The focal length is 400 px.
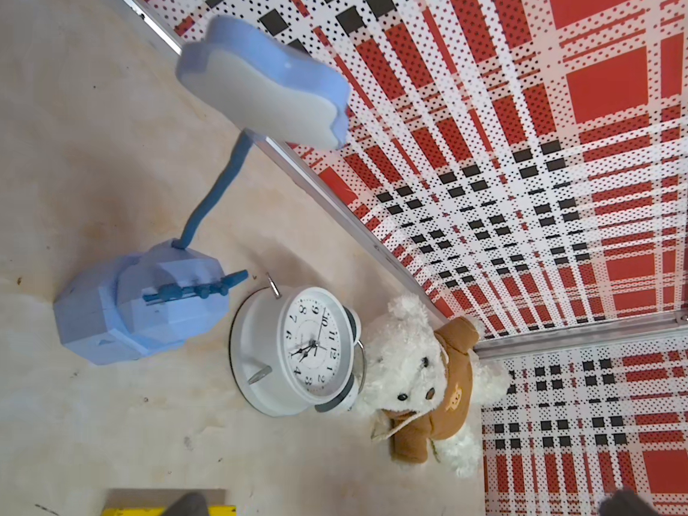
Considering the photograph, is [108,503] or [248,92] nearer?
[248,92]

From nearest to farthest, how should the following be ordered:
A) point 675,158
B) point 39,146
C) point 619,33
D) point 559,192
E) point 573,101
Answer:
point 39,146 < point 619,33 < point 573,101 < point 675,158 < point 559,192

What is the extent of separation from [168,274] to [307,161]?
0.344 m

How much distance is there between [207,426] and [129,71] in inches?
10.41

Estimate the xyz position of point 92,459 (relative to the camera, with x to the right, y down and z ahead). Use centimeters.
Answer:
(-14.9, 11.5, 26.4)

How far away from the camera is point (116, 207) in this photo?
314 mm

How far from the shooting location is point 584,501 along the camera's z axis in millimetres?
672

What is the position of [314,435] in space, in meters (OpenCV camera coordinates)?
(-0.027, 0.171, 0.415)

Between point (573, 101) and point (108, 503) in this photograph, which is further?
point (573, 101)

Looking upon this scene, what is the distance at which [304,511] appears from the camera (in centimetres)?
38.3

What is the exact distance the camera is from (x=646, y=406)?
68.0 cm

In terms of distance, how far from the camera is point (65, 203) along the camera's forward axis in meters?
0.289

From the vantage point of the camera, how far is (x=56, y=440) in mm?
254

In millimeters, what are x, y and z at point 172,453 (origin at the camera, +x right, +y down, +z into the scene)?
(-119, 131, 302)

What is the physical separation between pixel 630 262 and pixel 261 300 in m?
0.591

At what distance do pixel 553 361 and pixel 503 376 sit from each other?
30.1 cm

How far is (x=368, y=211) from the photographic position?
0.618 meters

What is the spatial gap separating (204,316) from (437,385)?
0.306 m

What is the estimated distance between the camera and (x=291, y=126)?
4.85 inches

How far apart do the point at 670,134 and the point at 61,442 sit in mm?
591

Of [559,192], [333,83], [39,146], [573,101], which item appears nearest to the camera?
[333,83]

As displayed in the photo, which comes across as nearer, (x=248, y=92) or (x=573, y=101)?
(x=248, y=92)

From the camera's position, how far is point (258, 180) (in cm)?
43.6
